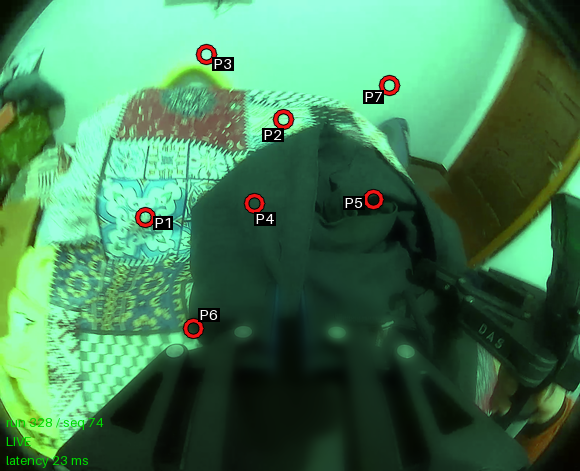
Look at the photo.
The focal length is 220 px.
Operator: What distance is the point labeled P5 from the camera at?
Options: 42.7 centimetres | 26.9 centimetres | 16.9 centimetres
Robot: 16.9 centimetres
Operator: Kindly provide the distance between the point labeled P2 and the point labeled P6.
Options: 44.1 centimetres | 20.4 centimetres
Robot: 44.1 centimetres
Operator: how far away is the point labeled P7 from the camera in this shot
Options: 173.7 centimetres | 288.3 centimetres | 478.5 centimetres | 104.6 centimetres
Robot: 104.6 centimetres
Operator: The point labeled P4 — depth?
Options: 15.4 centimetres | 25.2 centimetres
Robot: 15.4 centimetres
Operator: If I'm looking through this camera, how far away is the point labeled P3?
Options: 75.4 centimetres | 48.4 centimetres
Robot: 75.4 centimetres
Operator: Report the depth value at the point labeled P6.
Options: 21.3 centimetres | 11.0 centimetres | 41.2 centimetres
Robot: 11.0 centimetres
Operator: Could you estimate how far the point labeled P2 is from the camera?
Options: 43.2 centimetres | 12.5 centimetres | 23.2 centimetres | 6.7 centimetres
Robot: 43.2 centimetres
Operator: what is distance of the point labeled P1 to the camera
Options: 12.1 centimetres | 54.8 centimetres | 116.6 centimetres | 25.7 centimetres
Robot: 25.7 centimetres
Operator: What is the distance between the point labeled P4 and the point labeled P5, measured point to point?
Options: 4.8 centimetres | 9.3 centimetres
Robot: 9.3 centimetres
